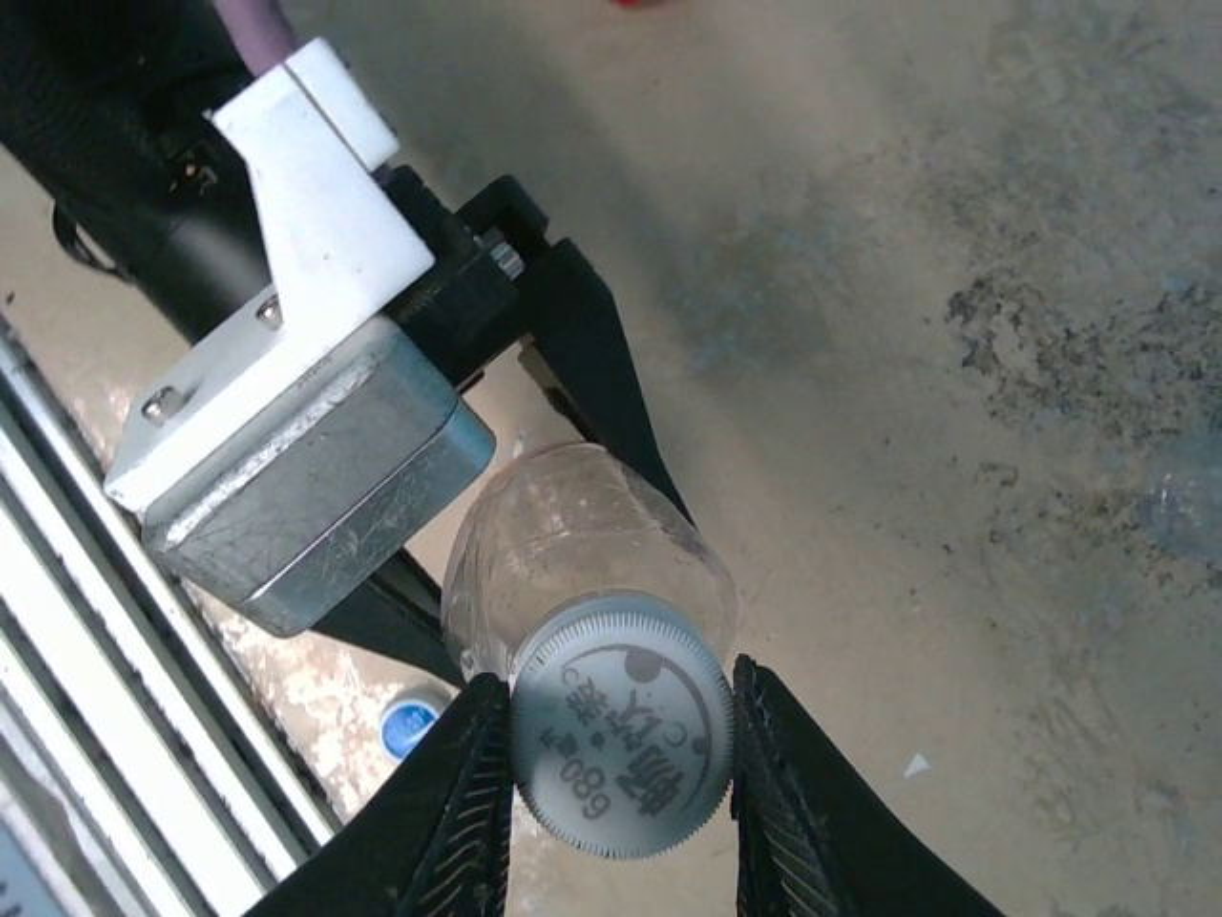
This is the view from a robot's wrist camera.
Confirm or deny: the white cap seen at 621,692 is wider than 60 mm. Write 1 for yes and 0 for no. 0
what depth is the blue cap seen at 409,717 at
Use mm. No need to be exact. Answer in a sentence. The blue cap seen at 409,717 has a depth from the camera of 328 mm.
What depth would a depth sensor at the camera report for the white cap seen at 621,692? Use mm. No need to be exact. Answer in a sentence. In camera coordinates, the white cap seen at 621,692 has a depth of 89 mm.
